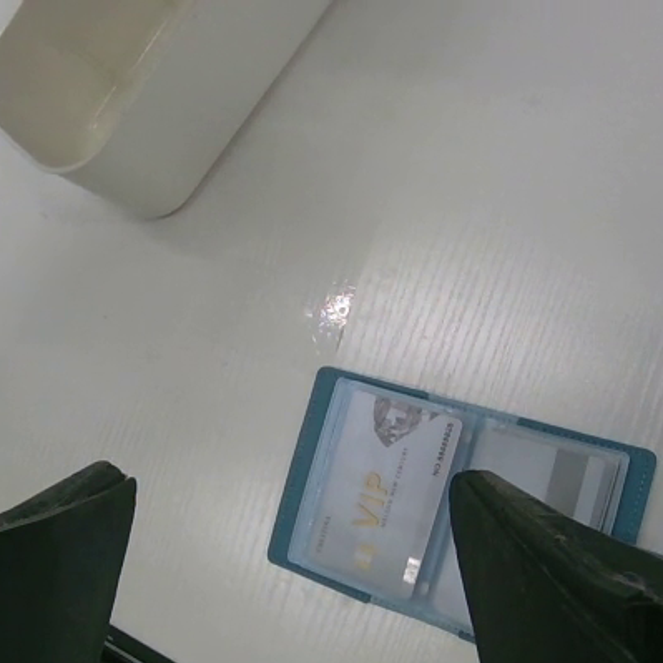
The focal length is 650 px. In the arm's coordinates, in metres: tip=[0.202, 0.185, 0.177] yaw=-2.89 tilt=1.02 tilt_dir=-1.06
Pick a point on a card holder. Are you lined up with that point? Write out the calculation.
Card holder: pixel (361, 524)
Spot straight below the gripper: (427, 468)
Offset right in the image ≈ -0.031 m
Offset up in the image ≈ -0.026 m
Image right, in the arm's axes = (cos(yaw), sin(yaw)) = (cos(-2.89), sin(-2.89)) = (-0.969, -0.249)
Image up, in the arm's axes = (-sin(yaw), cos(yaw)) = (0.249, -0.969)
Move = offset right × image right + offset up × image up = -0.031 × (-0.969, -0.249) + (-0.026) × (0.249, -0.969) = (0.024, 0.033) m
New position = tip + move = (0.202, 0.185) + (0.024, 0.033) = (0.226, 0.218) m
Distance to move = √(0.024² + 0.033²) = 0.041 m
Lined up (within 0.02 m)? 0.041 ≥ 0.02, so no
